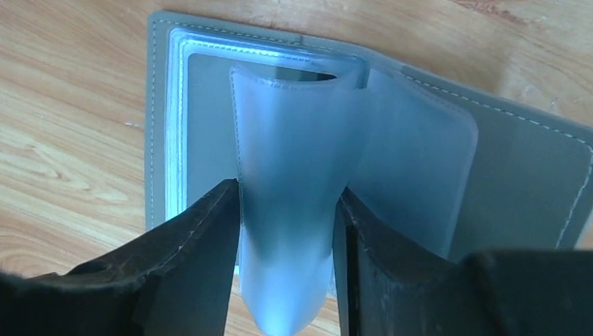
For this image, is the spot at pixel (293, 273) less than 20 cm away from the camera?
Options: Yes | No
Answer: Yes
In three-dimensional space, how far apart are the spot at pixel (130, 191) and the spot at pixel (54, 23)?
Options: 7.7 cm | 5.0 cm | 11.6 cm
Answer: 7.7 cm
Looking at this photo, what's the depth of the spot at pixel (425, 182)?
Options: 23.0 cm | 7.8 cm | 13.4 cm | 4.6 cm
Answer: 13.4 cm
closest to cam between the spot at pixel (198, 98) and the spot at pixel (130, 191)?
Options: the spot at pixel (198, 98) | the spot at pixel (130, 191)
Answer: the spot at pixel (198, 98)
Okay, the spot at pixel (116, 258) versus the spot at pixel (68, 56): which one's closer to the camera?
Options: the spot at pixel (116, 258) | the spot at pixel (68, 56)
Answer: the spot at pixel (116, 258)
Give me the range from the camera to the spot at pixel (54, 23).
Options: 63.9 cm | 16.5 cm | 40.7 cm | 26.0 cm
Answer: 16.5 cm
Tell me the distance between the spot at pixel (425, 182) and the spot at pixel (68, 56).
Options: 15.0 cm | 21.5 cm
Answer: 15.0 cm
